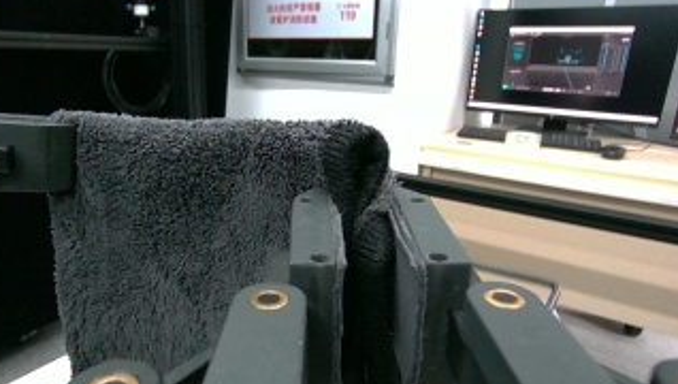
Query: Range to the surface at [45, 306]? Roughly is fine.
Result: 151 cm
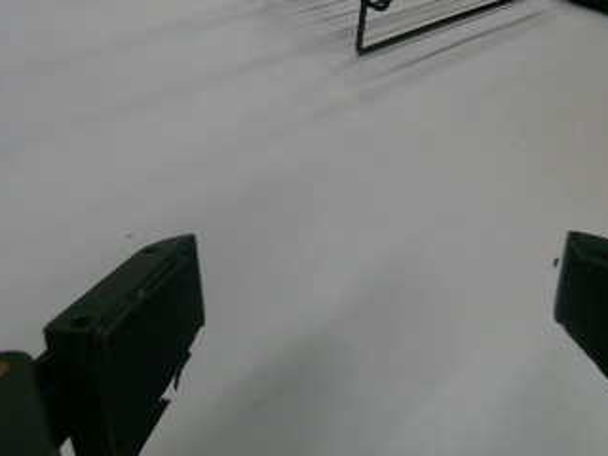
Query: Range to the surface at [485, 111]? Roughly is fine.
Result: 24 cm
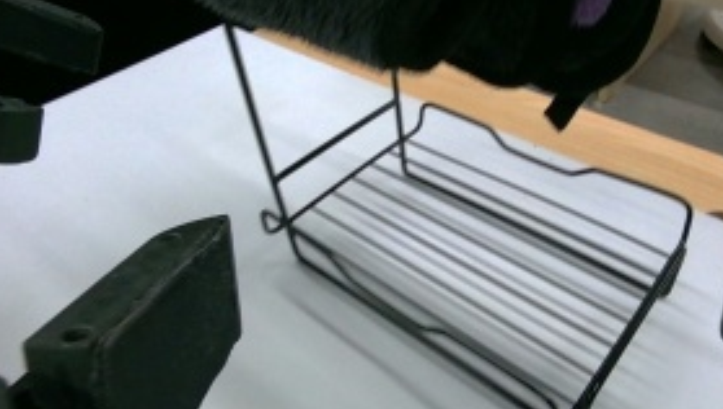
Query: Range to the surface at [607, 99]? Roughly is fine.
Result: 153 cm
